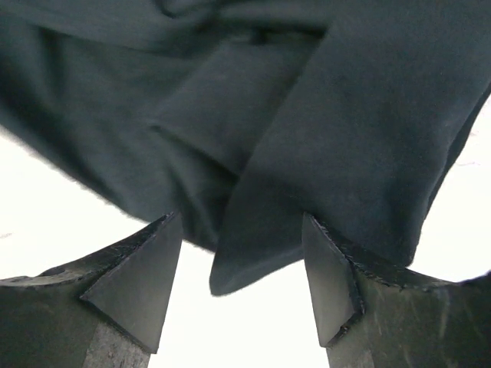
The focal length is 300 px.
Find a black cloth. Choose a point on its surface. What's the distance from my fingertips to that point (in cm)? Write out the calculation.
Where the fingertips would meet: pixel (240, 220), depth ≈ 14.9 cm
Black cloth: pixel (239, 115), depth ≈ 15.3 cm
Forward = object depth − fingertip depth = 15.3 − 14.9 = 0.4 cm
Right of the fingertips ≈ -0.1 cm
Down from the fingertips ≈ -5.2 cm
Straight-line distance = √(forward² + right² + down²) = √(0.4² + (-0.1)² + (-5.2)²) = 5.2 cm
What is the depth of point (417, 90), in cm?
12.6
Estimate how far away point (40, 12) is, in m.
0.14
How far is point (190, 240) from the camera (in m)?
0.19
